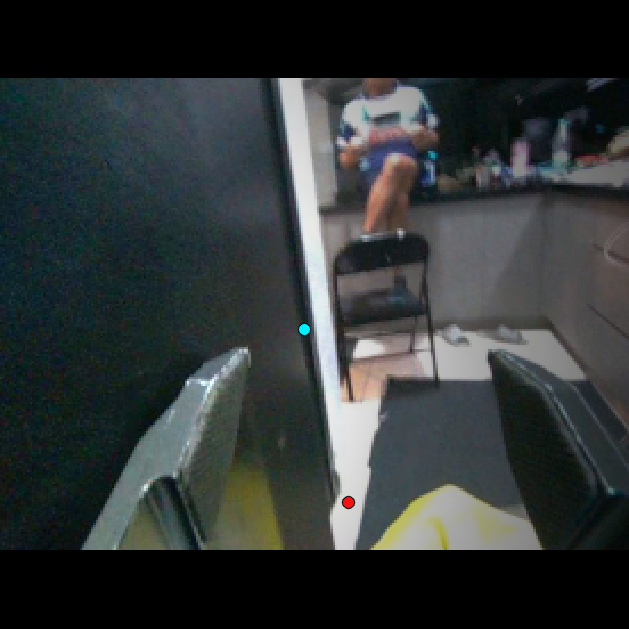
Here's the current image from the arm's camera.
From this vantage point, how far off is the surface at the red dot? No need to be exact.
1169 millimetres
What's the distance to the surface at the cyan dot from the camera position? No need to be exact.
1030 millimetres
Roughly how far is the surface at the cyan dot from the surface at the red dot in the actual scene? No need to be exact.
543 millimetres
